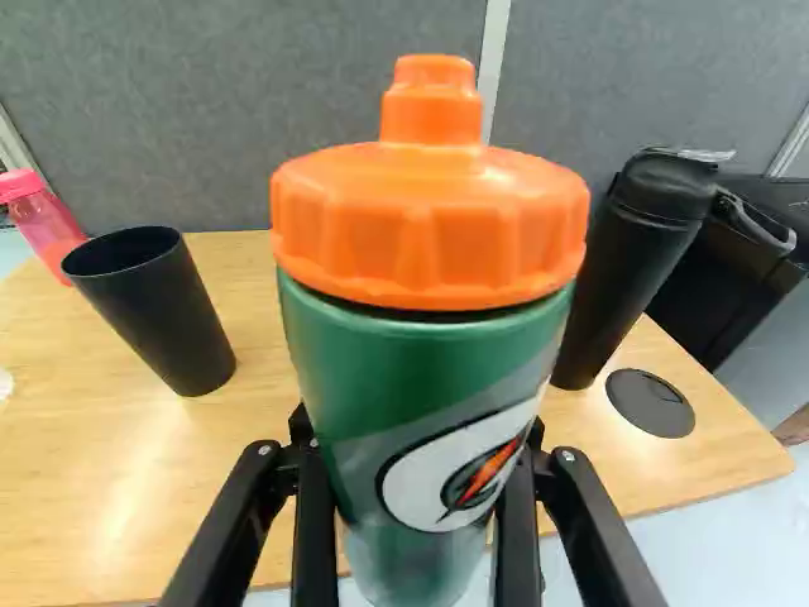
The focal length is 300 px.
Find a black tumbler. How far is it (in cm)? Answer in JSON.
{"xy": [135, 275], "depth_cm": 22.6}
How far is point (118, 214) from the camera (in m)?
0.60
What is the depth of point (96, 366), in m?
0.36
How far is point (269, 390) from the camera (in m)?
0.34
